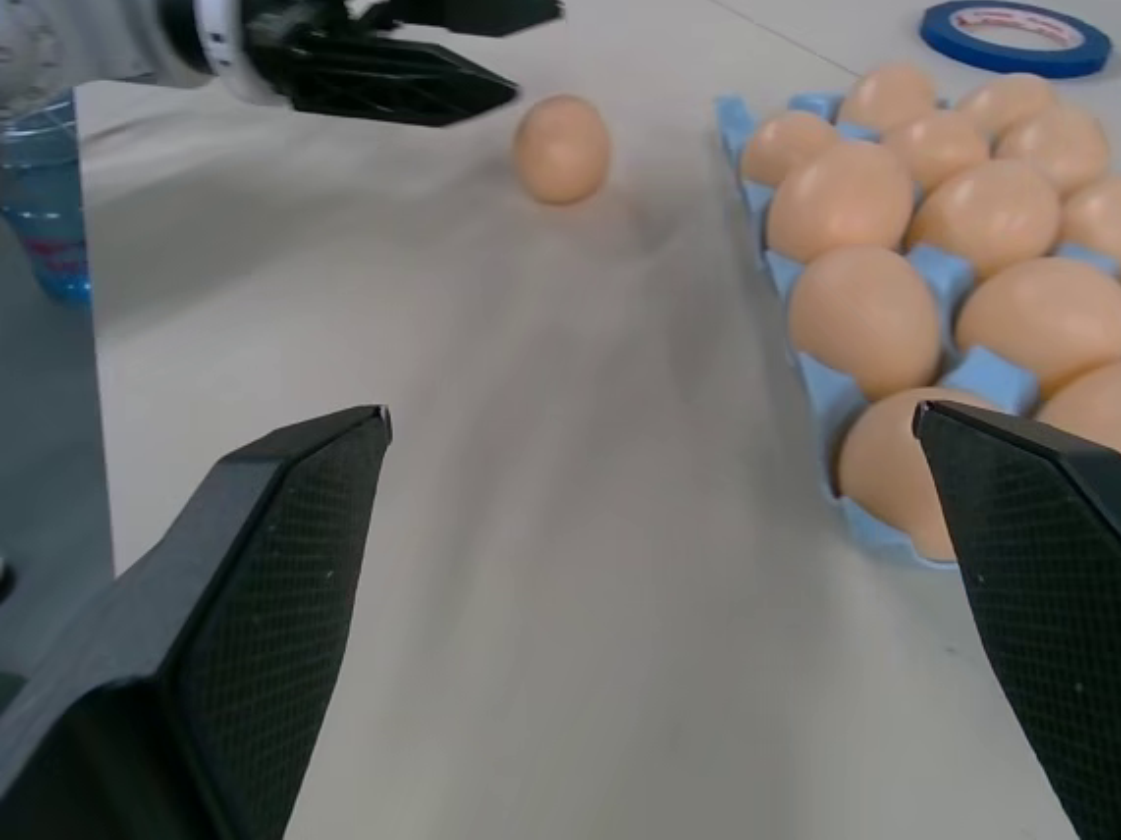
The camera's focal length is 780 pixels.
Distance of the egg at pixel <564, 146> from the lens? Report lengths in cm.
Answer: roughly 30.5 cm
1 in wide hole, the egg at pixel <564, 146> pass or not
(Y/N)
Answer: N
